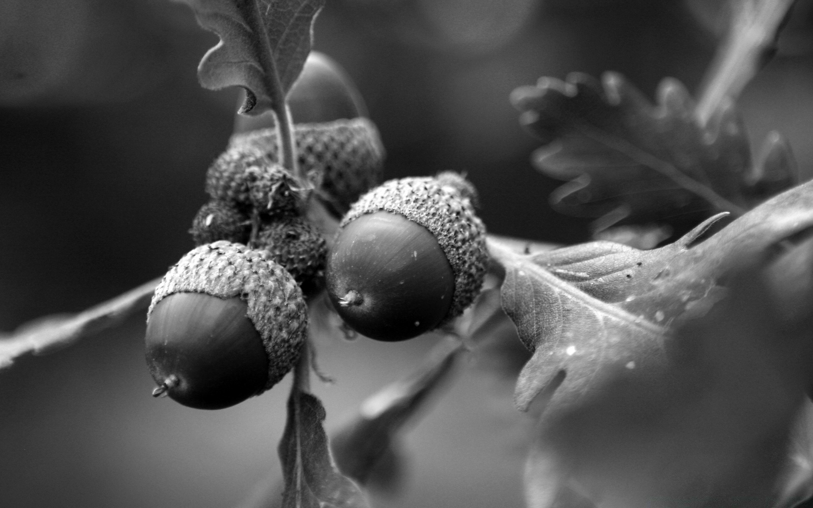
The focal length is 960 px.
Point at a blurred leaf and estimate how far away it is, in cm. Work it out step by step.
Pixel: (643, 151)
Endpoints: (521, 120), (789, 183)
Span in the image = sqrt((789 - 521)**2 + (183 - 120)**2) = 275 px
True span ~ 3.9 cm
Distance = focal length * true span / span in the image = 960 * 3.9 / 275 = 13.6 cm
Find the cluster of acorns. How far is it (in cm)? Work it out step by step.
Pixel: (290, 258)
Endpoints: (149, 361), (454, 173)
Span in the image = sqrt((454 - 149)**2 + (361 - 173)**2) = 358 px
True span ~ 3.7 cm
Distance = focal length * true span / span in the image = 960 * 3.7 / 358 = 9.9 cm
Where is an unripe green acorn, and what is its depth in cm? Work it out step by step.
Pixel: (223, 326)
Endpoints: (167, 394), (275, 263)
Span in the image = sqrt((275 - 167)**2 + (394 - 263)**2) = 170 px
True span ~ 1.7 cm
Distance = focal length * true span / span in the image = 960 * 1.7 / 170 = 9.6 cm
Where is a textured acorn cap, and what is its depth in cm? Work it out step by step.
Pixel: (328, 155)
Endpoints: (233, 136), (380, 168)
Span in the image = sqrt((380 - 233)**2 + (168 - 136)**2) = 150 px
True span ~ 1.9 cm
Distance = focal length * true span / span in the image = 960 * 1.9 / 150 = 12.2 cm
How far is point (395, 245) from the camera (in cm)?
9.7
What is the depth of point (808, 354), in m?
0.075
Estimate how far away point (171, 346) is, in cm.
9.4
